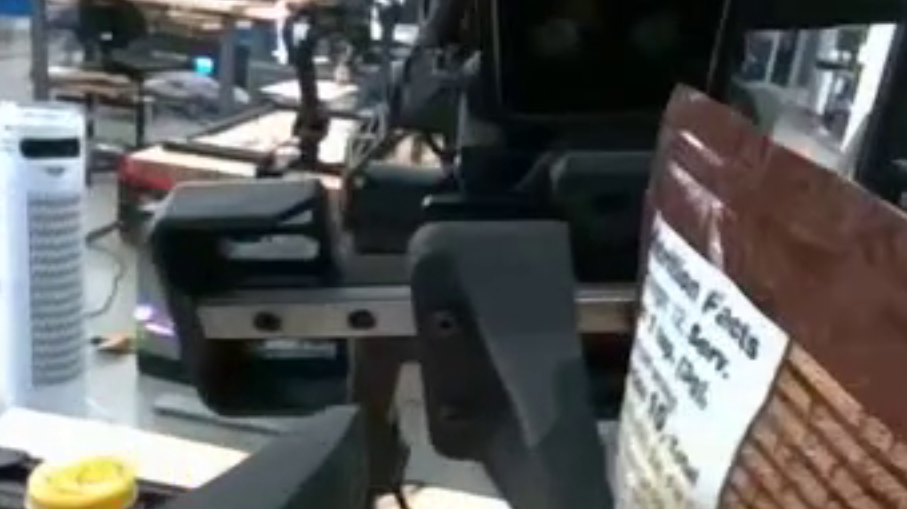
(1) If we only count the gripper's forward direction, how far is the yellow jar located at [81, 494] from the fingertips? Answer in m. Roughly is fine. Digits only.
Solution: 0.26
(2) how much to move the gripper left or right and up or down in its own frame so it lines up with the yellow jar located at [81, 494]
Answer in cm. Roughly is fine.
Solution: 20 to the left; 18 down
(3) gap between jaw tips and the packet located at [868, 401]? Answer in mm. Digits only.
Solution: 44
